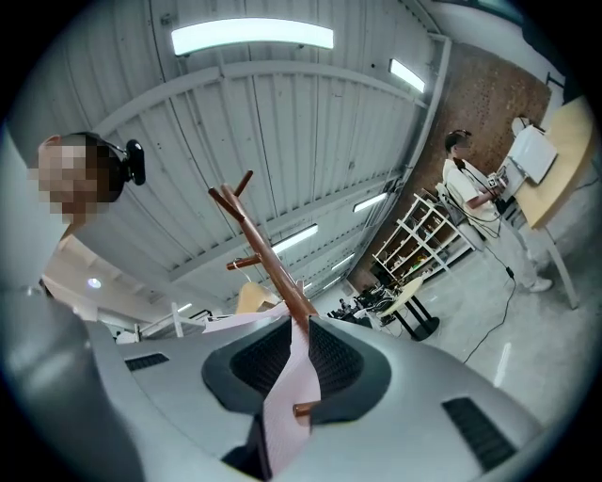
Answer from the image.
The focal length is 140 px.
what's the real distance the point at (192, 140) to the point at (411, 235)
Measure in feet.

15.6

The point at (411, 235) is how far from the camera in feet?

11.0

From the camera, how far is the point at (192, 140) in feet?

3.0

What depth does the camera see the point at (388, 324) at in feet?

10.7

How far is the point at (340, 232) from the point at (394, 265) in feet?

7.7

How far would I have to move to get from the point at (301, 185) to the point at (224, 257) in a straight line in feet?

5.2

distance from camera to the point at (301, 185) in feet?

6.8

